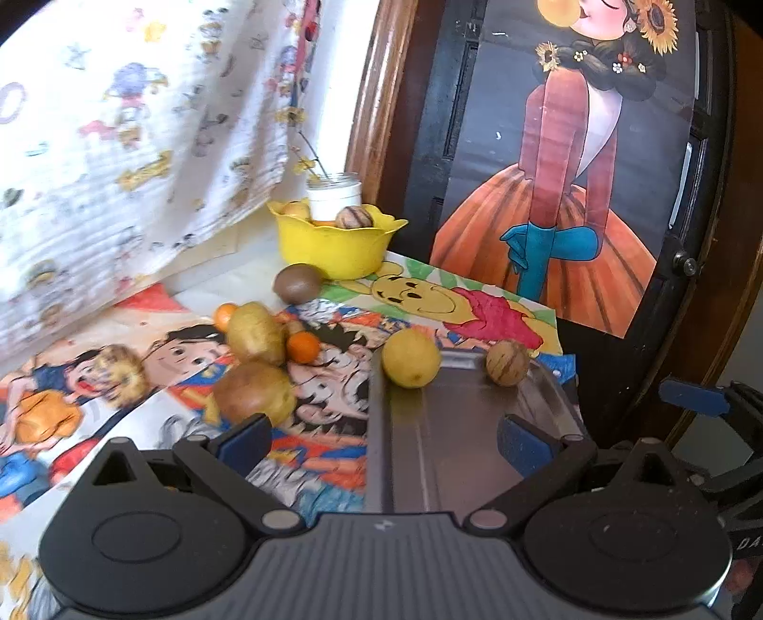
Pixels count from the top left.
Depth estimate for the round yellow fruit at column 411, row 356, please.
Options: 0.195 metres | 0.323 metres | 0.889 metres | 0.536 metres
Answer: 0.323 metres
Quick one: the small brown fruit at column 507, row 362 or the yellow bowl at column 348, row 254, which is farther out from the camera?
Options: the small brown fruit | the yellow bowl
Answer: the yellow bowl
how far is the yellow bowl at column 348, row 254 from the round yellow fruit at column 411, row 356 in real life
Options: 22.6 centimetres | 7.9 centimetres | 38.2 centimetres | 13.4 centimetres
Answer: 22.6 centimetres
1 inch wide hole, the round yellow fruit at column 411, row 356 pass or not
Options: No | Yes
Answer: No
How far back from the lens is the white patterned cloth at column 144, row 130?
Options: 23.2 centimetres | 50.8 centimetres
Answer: 23.2 centimetres
